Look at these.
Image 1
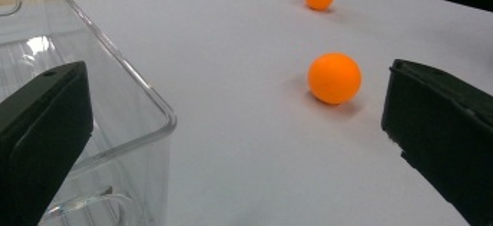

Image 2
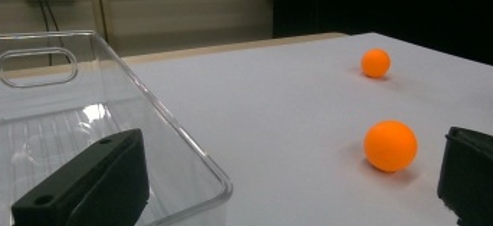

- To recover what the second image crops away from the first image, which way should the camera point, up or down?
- down
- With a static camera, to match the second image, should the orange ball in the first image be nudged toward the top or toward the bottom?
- toward the bottom
